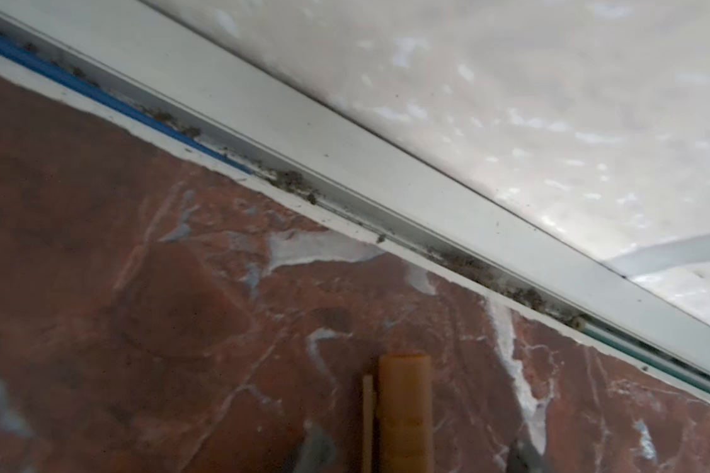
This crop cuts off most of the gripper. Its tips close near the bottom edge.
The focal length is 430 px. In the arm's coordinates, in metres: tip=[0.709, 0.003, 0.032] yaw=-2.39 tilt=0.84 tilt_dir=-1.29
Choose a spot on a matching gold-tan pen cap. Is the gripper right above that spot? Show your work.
Matching gold-tan pen cap: at (401, 467)
Where the gripper would land: (393, 459)
Offset right in the picture ≈ 0.002 m
Offset up in the picture ≈ -0.002 m
Picture right, in the arm's axes = (cos(yaw), sin(yaw)) = (cos(-2.39), sin(-2.39)) = (-0.731, -0.683)
Picture up, in the arm's axes = (-sin(yaw), cos(yaw)) = (0.683, -0.731)
Move = offset right * picture right + offset up * picture up = 0.002 * (-0.731, -0.683) + (-0.002) * (0.683, -0.731) = (-0.003, 0.000) m
Target = tip + move = (0.709, 0.003) + (-0.003, 0.000) = (0.706, 0.003) m
Length of the move = sqrt((-0.003)^2 + 0.000^2) = 0.003 m
Lined up (within 0.02 m)? 0.003 < 0.02, so yes
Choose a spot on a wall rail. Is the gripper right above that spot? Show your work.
Wall rail: at (267, 119)
Where the gripper would land: (393, 459)
Offset right in the picture ≈ -0.032 m
Offset up in the picture ≈ 0.085 m
Picture right, in the arm's axes = (cos(yaw), sin(yaw)) = (cos(-2.39), sin(-2.39)) = (-0.731, -0.683)
Picture up, in the arm's axes = (-sin(yaw), cos(yaw)) = (0.683, -0.731)
Move = offset right * picture right + offset up * picture up = -0.032 * (-0.731, -0.683) + 0.085 * (0.683, -0.731) = (0.081, -0.040) m
Target = tip + move = (0.709, 0.003) + (0.081, -0.040) = (0.790, -0.037) m
Length of the move = sqrt(0.081^2 + (-0.040)^2) = 0.090 m
Lined up (within 0.02 m)? 0.090 >= 0.02, so no
